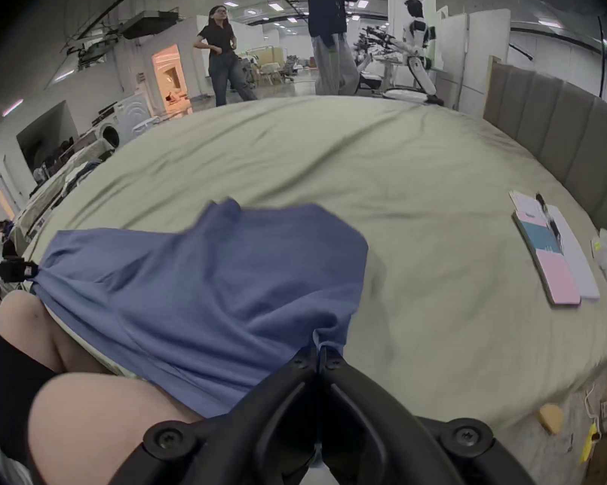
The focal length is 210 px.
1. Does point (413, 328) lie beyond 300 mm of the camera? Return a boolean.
false
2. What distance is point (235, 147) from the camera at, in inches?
16.5 in
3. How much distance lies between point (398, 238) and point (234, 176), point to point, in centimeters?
25.7 cm
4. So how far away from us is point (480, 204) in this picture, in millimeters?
241 mm
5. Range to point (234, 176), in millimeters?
322 mm
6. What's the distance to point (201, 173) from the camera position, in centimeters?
35.1 cm
